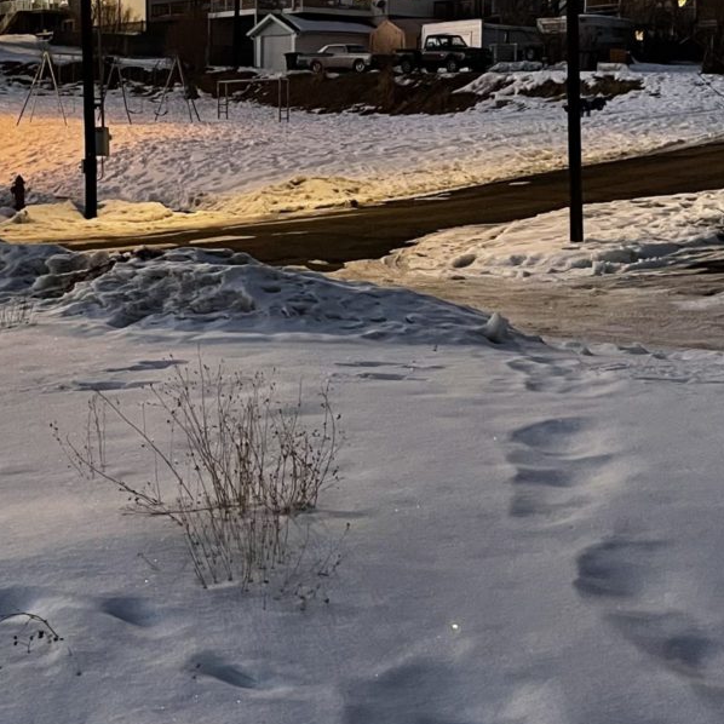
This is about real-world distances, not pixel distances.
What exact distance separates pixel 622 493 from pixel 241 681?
7.83 ft

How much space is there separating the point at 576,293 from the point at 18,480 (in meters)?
9.81

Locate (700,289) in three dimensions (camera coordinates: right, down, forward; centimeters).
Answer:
(386, -83, 1441)

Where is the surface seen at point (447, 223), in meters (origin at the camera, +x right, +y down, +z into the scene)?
(1.43, -2.32, 20.99)

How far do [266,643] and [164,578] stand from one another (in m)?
0.64

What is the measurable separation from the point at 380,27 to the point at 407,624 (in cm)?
6695

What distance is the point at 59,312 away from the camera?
11.0m

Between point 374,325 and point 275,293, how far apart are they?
1.19 metres

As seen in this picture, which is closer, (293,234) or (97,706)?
(97,706)

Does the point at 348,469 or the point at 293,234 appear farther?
the point at 293,234

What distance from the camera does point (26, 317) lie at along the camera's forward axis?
10.7 meters

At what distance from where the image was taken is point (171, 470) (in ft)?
19.2

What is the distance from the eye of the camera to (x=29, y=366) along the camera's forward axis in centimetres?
854

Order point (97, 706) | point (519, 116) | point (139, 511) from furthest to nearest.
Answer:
point (519, 116) > point (139, 511) > point (97, 706)

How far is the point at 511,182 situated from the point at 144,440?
2143cm

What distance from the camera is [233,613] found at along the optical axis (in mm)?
4336

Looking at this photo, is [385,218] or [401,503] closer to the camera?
[401,503]

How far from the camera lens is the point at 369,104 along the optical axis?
44.2m

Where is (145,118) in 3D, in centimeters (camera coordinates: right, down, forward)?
(-761, -859, 4386)

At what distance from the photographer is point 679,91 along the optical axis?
35.9 meters

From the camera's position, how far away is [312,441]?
648 centimetres

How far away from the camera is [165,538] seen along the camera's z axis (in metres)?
4.98

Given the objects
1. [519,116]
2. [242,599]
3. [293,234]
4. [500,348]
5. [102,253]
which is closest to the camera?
[242,599]
